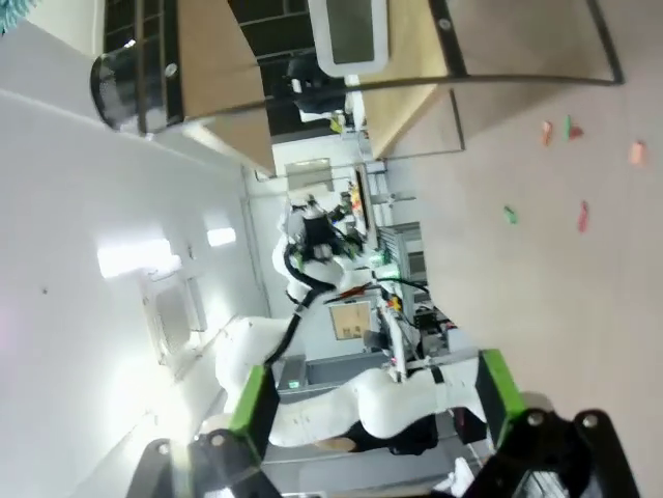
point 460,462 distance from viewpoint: 0.99 m
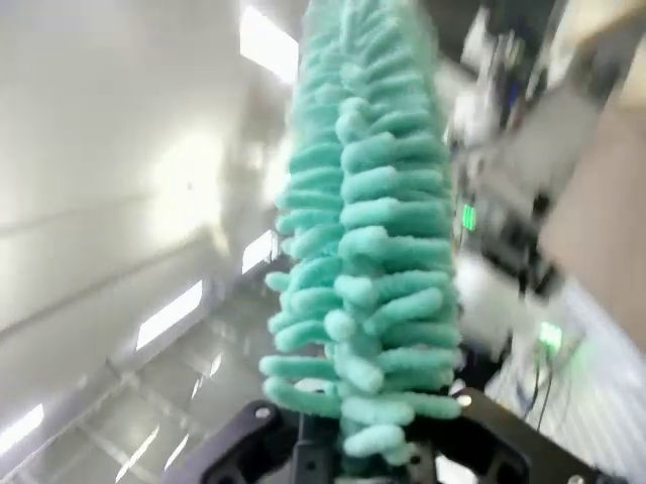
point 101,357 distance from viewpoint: 2.35 m
